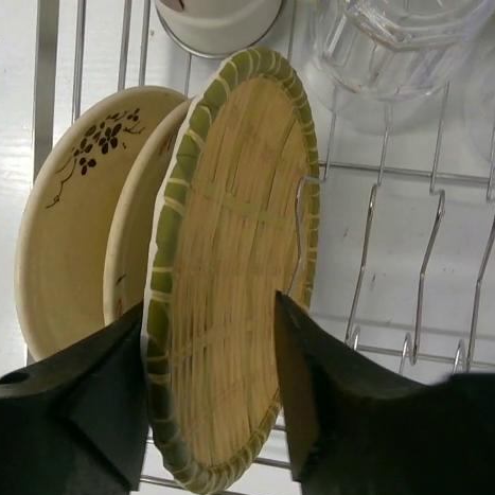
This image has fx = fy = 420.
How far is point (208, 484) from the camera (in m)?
0.143
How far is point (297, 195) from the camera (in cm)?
22.2
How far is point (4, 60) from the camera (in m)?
0.287
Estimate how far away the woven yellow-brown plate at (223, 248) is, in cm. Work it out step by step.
Actual size ≈ 14.8 cm
Edges: (188, 488), (259, 48)
Apparent size = √((259 - 188)² + (488 - 48)²) = 446 px
Distance from the camera = focal length · actual size / apparent size = 420 · 14.8 / 446 = 13.9 cm
